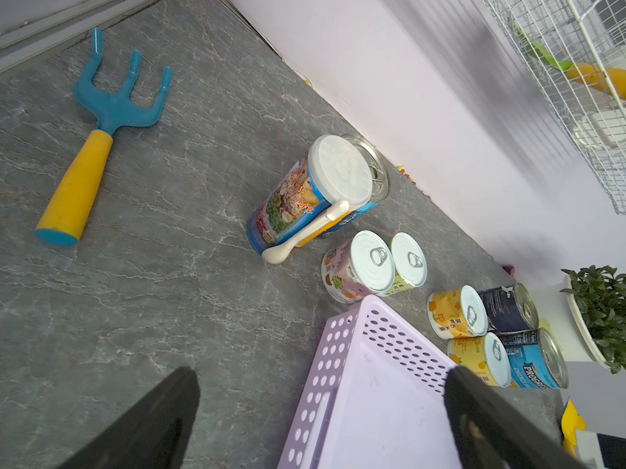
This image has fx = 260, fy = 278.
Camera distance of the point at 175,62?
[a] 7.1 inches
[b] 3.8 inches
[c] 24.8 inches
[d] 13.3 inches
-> [d]
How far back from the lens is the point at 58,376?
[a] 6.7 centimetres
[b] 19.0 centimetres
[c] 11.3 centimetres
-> [b]
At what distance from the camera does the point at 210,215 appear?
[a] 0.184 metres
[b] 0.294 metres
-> [b]
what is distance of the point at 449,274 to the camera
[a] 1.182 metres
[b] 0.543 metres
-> [b]
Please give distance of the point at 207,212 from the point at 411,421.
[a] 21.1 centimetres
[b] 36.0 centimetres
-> [b]
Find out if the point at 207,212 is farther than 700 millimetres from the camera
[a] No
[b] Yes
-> [a]
